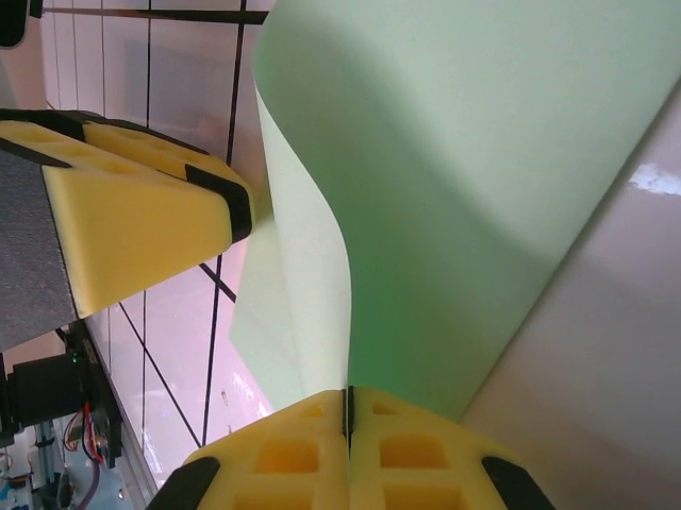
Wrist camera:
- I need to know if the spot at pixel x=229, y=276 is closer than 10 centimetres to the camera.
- No
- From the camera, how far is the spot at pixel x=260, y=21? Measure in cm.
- 13.2 centimetres
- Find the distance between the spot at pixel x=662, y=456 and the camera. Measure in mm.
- 62 millimetres
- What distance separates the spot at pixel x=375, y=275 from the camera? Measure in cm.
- 9.9 centimetres
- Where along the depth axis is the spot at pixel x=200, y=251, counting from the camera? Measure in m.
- 0.109 metres
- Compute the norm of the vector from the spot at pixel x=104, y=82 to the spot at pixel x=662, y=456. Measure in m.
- 0.345 metres
